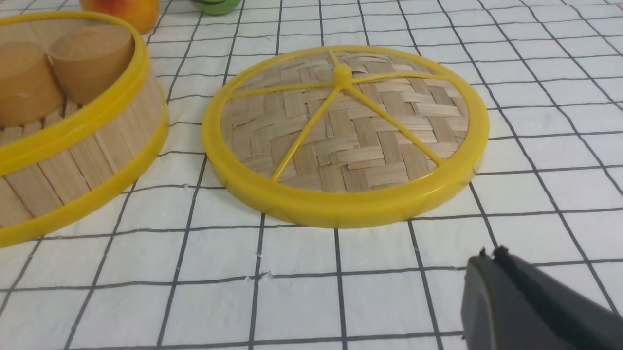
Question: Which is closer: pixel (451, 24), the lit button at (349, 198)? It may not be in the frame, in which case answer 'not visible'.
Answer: not visible

